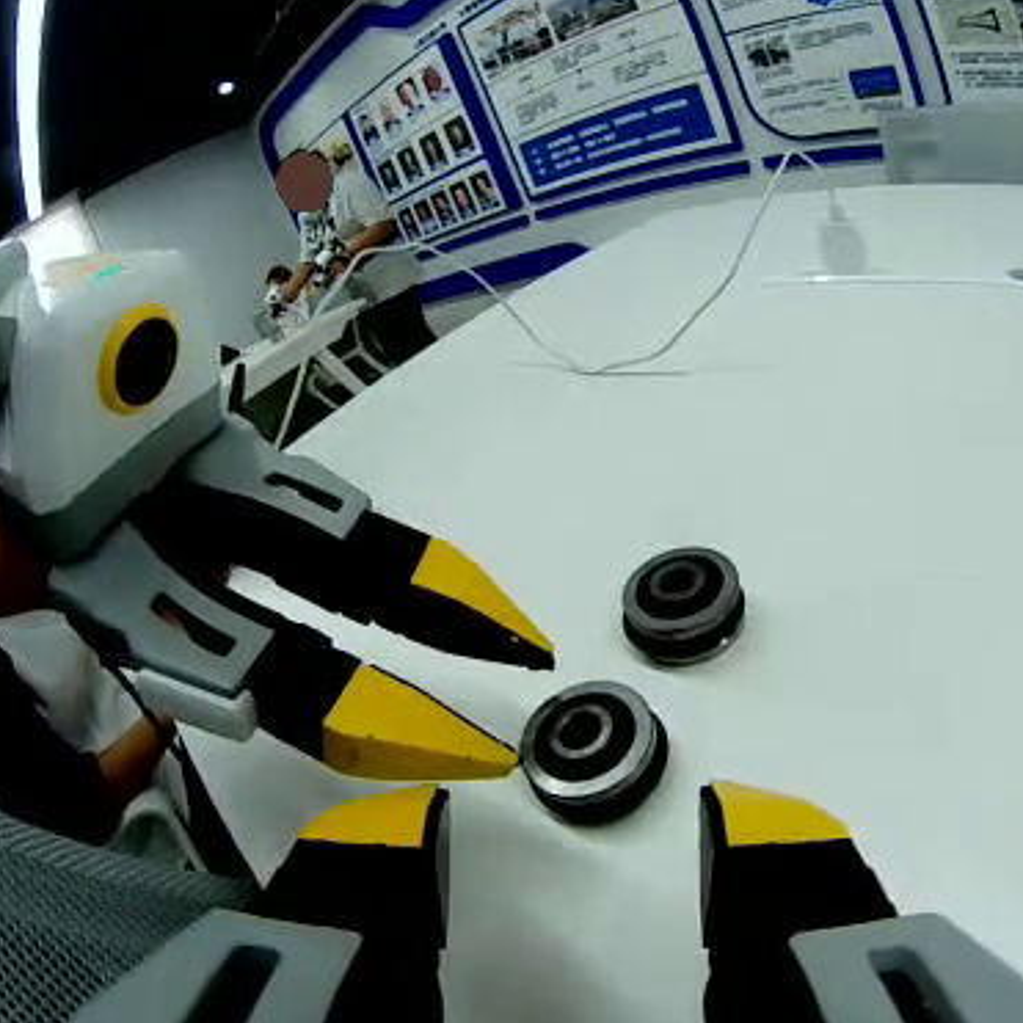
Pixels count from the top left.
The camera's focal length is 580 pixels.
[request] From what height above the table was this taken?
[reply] approx. 157 millimetres
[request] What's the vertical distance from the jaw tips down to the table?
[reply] approx. 41 millimetres
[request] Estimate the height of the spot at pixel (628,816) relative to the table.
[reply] approx. 0 millimetres
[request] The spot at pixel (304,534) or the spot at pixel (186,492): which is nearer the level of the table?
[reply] the spot at pixel (304,534)
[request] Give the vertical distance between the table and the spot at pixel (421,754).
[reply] approx. 58 millimetres
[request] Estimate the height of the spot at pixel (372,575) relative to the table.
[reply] approx. 80 millimetres
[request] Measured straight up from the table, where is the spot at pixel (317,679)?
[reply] approx. 79 millimetres
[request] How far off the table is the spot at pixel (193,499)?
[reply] approx. 119 millimetres
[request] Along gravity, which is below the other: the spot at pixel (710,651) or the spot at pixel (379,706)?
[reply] the spot at pixel (710,651)
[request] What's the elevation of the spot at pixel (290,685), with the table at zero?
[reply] approx. 81 millimetres
